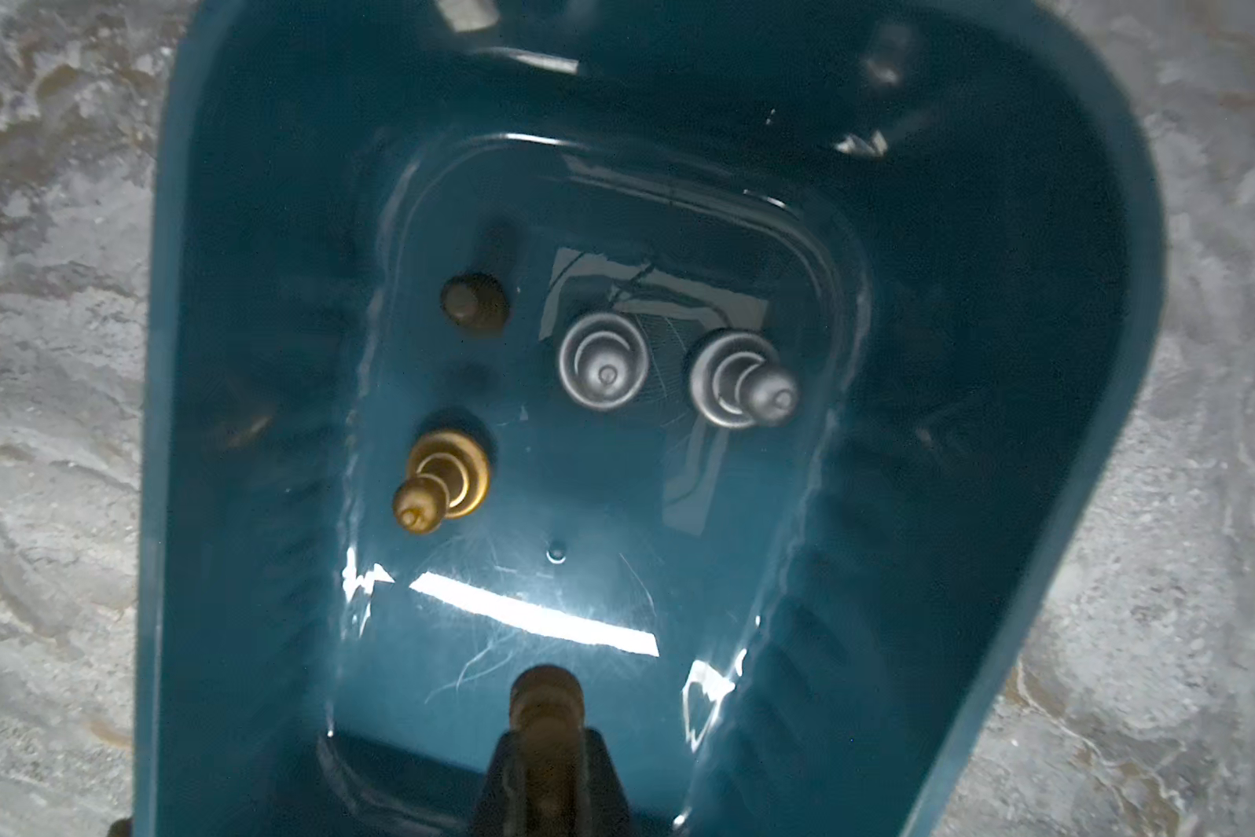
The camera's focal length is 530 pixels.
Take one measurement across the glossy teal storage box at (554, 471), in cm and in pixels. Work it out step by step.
True size ≈ 17.1 cm
Opposite edges: (144, 471), (1099, 471)
Size in pixels = 1099 − 144 = 955 px
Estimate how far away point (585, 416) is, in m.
0.155
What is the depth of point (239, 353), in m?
0.108
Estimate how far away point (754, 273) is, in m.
0.143
